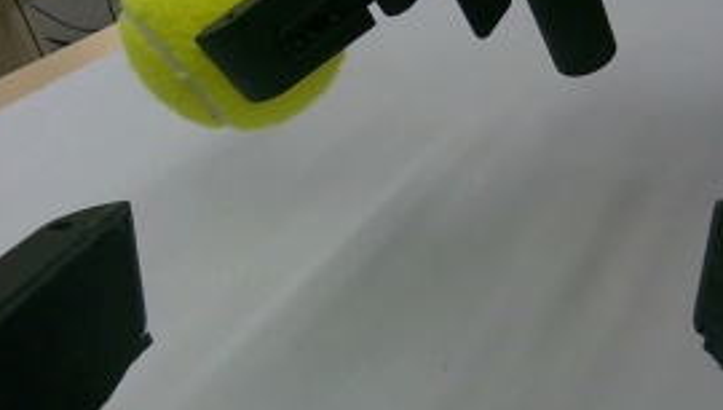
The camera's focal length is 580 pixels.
Operator: quick check: the ball at (220, 9) or the spot at (373, 68) closer to cam? Reply in plain English.
Robot: Closer: the ball at (220, 9)
Operator: quick check: the spot at (137, 54) or the spot at (285, 210) closer to cam? Reply in plain English.
Robot: Closer: the spot at (137, 54)
Operator: quick check: the spot at (507, 218) or the spot at (654, 62) closer to cam? Reply in plain English.
Robot: Closer: the spot at (507, 218)
Operator: quick check: the spot at (330, 368) or the spot at (499, 229) closer to cam? Reply in plain English.
Robot: Closer: the spot at (330, 368)
